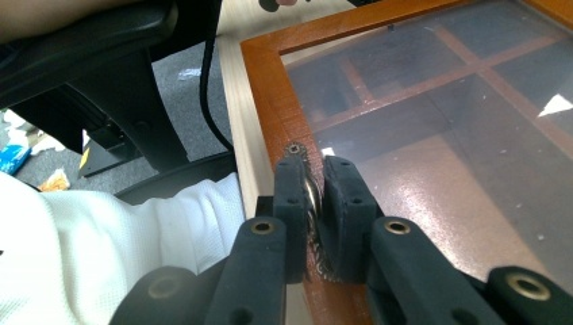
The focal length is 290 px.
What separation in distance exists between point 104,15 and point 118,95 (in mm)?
102

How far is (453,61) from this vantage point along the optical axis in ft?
0.61

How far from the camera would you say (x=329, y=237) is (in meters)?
0.09

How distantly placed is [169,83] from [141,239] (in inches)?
61.44

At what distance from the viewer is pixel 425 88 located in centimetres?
18.0

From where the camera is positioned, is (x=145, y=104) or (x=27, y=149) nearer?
(x=145, y=104)

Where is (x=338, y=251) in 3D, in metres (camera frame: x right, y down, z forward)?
(0.015, 0.024, 0.082)

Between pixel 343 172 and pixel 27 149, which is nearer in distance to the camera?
pixel 343 172

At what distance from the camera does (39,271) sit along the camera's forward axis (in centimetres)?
21.6

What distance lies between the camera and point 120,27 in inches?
11.58

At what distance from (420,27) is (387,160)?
0.365 feet

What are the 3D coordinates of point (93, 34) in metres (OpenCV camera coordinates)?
(-0.196, -0.131, 0.297)

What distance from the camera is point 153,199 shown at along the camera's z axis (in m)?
0.34

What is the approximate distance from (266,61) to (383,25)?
9.0 cm

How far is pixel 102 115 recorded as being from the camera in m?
1.38

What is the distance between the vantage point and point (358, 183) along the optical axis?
0.09 meters

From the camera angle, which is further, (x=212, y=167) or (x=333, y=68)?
(x=212, y=167)
